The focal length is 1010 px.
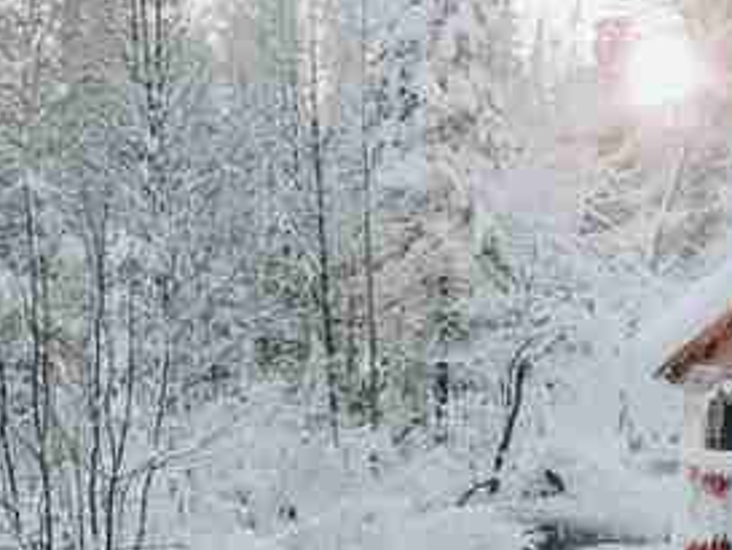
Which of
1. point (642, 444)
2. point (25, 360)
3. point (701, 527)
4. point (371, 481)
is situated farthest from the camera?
point (642, 444)

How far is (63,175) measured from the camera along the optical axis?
62.6ft

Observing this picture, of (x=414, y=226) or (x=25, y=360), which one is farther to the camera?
(x=414, y=226)

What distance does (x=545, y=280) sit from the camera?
22.8 meters

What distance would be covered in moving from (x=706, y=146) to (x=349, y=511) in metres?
12.4

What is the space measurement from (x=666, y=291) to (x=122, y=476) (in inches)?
535

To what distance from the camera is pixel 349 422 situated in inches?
851

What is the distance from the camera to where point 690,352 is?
12831 mm

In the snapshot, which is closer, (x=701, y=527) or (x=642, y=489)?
(x=701, y=527)

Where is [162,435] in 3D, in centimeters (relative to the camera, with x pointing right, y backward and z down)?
(-314, -1527, 248)

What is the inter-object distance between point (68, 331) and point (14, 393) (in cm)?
153

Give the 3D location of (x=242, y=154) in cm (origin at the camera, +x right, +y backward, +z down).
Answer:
(-334, -2742, -321)

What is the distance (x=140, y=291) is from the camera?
54.9ft

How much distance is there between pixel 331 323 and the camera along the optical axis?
23.0m

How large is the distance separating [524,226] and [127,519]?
11968 millimetres

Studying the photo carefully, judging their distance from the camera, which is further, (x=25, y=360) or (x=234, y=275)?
(x=234, y=275)

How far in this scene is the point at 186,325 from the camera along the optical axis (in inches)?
694

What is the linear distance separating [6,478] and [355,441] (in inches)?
289

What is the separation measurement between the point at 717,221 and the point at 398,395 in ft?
26.9

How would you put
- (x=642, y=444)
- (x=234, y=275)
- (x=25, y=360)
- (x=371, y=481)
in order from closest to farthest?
1. (x=25, y=360)
2. (x=371, y=481)
3. (x=234, y=275)
4. (x=642, y=444)

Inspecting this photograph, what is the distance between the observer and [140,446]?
49.1 feet

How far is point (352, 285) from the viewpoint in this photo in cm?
2433

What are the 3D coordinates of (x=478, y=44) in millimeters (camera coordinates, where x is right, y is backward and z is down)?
(2490, -23662, -5147)
